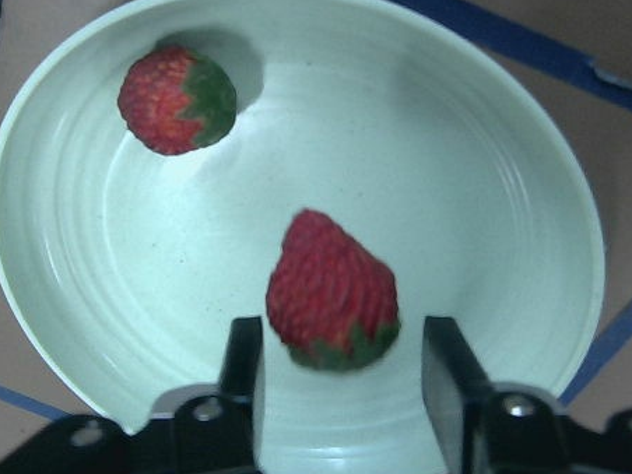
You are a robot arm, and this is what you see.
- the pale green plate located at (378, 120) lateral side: Right
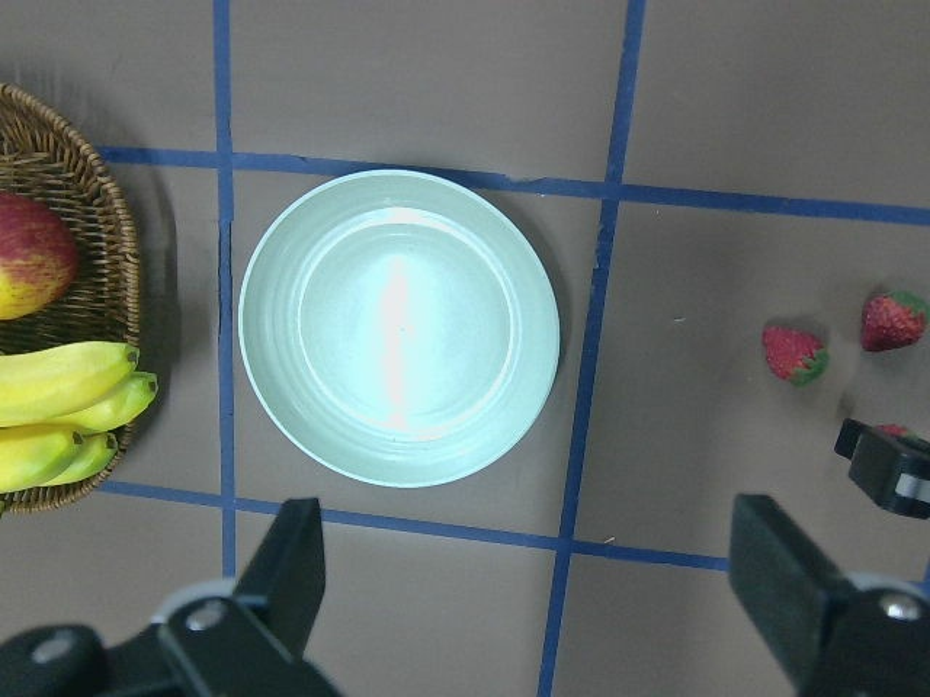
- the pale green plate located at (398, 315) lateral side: Left
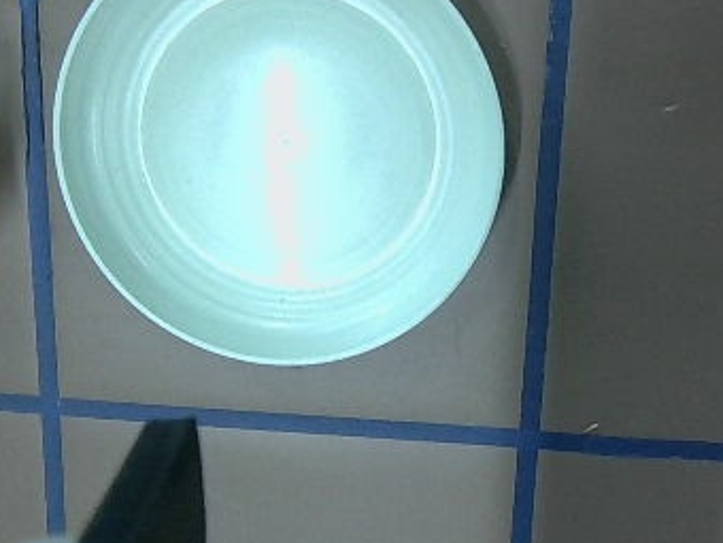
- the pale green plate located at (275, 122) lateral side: Left
